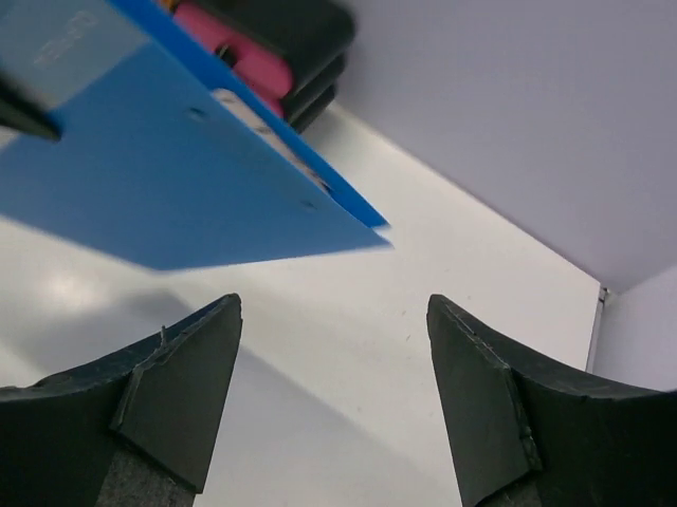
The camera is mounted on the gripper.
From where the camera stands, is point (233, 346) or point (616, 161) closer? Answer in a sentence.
Between point (233, 346) and point (616, 161), the one that comes first in depth is point (233, 346).
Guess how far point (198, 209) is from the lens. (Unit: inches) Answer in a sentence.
From where the picture was taken, point (198, 209) is about 11.5 inches away.
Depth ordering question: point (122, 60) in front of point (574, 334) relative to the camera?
Yes
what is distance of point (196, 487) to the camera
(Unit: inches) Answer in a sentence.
The range from the camera to point (196, 487) is 4.2 inches.
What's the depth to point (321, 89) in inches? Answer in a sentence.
From where the picture was taken, point (321, 89) is about 24.9 inches away.
